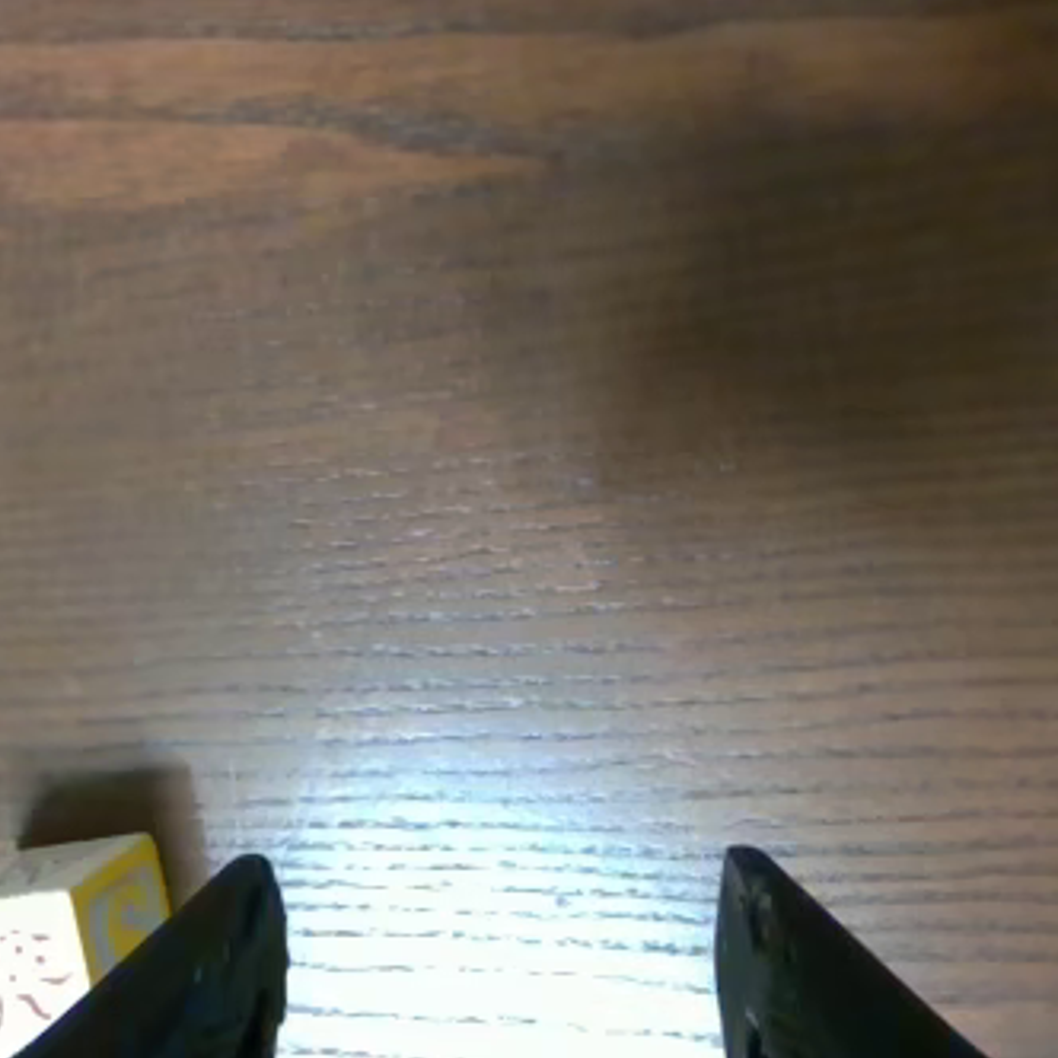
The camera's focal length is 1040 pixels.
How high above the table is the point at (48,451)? about 0.0 centimeters
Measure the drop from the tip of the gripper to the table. about 9.0 centimeters
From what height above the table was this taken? about 18.1 centimeters
